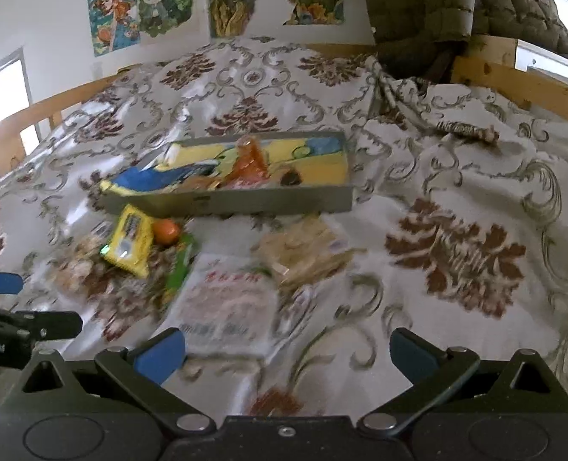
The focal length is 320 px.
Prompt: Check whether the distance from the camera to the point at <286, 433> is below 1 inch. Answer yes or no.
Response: No

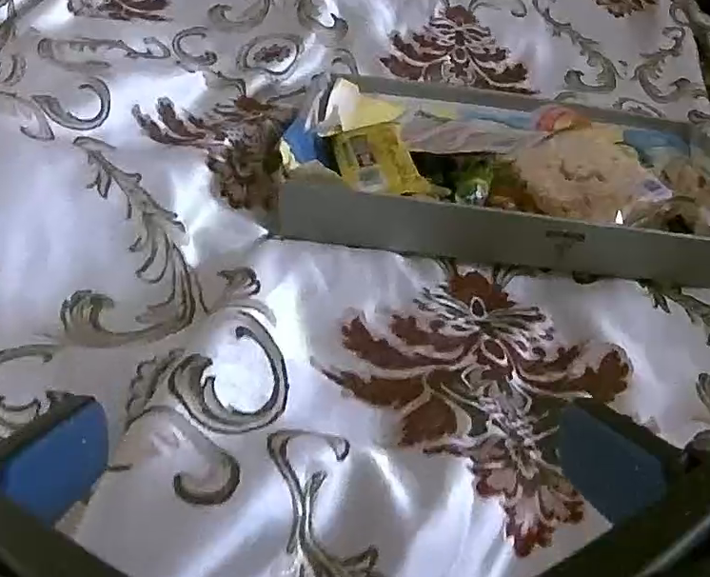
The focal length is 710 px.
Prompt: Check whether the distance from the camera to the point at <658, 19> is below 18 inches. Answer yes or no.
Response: No

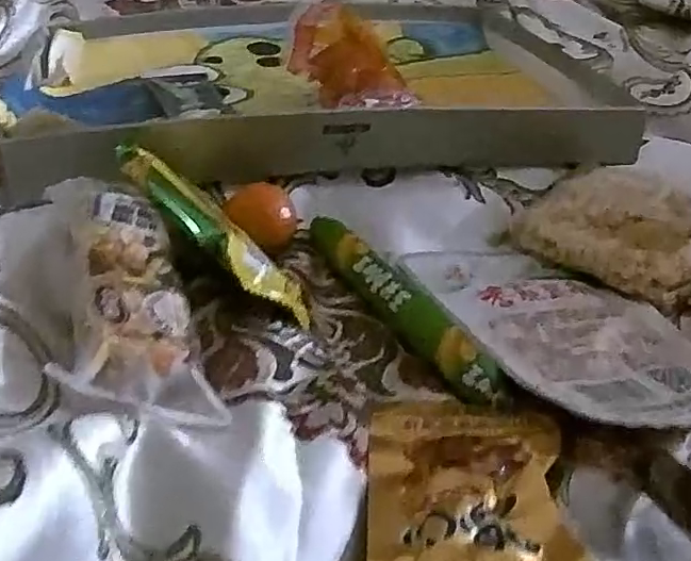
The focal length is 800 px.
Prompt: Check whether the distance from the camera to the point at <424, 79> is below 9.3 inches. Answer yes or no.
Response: No

